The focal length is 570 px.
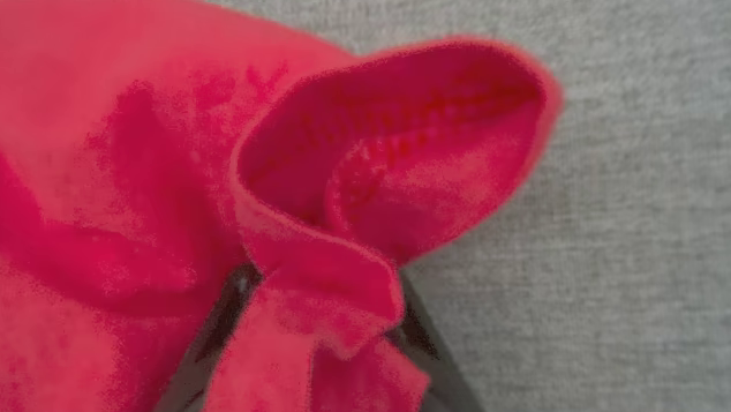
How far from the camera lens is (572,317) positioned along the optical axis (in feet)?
0.29

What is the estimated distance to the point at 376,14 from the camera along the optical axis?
10.0cm

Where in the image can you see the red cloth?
(306, 361)

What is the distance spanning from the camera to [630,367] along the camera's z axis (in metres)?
0.09

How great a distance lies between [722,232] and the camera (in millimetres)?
86

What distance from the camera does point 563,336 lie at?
89mm

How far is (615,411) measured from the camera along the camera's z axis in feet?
0.28

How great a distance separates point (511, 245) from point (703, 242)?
2.6 centimetres

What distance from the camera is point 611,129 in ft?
0.30

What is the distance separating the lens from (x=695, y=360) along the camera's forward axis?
8.5cm

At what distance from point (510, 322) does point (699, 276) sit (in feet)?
0.09

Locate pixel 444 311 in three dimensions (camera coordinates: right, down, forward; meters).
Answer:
(0.012, 0.017, 0.093)

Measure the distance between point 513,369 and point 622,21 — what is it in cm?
5.5

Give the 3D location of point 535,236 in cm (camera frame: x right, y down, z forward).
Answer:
(2.6, 0.5, 9.1)
